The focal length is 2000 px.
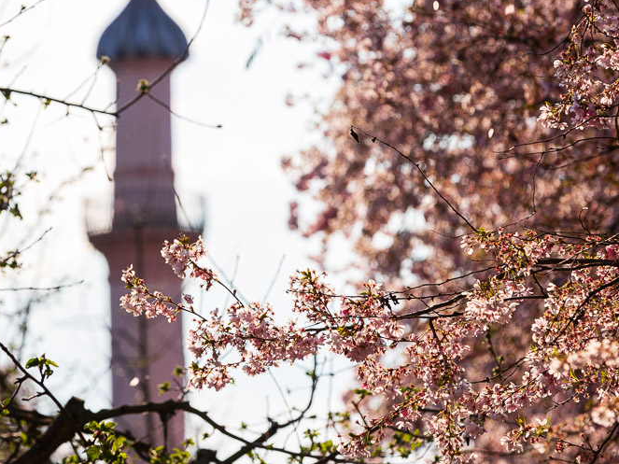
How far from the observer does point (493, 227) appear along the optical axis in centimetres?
1890

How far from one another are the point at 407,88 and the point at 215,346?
12273mm

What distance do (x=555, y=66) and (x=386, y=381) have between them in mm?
1428

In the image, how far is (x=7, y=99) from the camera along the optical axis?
898 cm

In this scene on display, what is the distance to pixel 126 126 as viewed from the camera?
37736mm

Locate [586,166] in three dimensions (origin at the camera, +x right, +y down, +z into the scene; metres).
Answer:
(2.36, -0.56, 17.02)

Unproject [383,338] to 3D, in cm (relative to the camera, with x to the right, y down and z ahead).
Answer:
(27, 39, 734)

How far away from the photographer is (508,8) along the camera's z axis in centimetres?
1526

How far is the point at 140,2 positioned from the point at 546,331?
107 feet

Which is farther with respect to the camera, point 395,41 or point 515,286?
point 395,41

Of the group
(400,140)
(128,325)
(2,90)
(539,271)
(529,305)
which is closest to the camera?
(539,271)

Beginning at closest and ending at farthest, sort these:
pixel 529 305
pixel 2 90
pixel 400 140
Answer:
pixel 2 90 → pixel 529 305 → pixel 400 140

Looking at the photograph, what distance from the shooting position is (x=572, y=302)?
24.2 ft

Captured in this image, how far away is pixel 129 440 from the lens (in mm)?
10069

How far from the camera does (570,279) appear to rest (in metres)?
7.59

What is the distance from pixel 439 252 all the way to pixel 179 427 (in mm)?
9335

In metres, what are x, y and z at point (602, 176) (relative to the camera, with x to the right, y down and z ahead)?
(2.41, -0.45, 16.44)

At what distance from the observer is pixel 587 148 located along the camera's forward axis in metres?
16.8

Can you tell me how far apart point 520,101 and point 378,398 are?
31.6 ft

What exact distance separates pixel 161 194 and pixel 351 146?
1368 cm

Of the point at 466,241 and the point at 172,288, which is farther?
the point at 172,288

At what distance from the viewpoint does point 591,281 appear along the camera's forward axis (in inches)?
300

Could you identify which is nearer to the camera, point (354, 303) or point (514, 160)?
point (354, 303)
